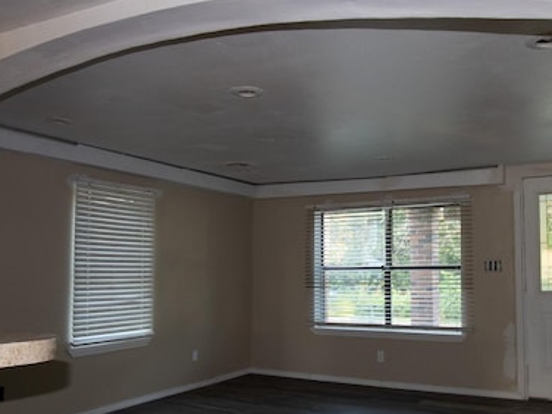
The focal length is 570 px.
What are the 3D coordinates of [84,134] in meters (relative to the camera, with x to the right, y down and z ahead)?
(-1.42, -0.54, 4.38)

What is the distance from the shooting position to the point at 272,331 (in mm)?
6766

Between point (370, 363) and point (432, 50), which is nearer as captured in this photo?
point (432, 50)

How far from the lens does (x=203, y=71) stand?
2.94 meters

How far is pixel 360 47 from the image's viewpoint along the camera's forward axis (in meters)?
2.60

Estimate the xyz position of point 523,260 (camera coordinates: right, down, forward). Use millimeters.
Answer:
(2377, 515, 5319)

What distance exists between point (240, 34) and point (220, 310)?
439 centimetres

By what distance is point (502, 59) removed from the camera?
8.87ft

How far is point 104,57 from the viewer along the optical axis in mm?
2778

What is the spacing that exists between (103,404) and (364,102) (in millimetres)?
3453

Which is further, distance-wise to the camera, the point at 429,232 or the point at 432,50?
the point at 429,232

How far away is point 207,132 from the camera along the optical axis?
425 centimetres

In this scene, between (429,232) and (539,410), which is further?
(429,232)

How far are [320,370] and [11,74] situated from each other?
4.79 meters

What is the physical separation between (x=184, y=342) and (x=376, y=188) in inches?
102

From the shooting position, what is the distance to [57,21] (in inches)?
90.0

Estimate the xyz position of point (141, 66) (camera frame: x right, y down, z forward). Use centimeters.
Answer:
(-66, -69, 290)

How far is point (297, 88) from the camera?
10.5 ft

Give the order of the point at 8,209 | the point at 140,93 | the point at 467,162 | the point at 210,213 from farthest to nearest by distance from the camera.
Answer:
the point at 210,213
the point at 467,162
the point at 8,209
the point at 140,93

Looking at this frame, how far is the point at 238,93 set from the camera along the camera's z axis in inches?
129

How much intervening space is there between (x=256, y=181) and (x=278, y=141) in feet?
6.74

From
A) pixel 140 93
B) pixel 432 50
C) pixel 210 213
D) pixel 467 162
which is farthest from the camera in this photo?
pixel 210 213

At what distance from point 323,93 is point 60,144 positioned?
240 centimetres
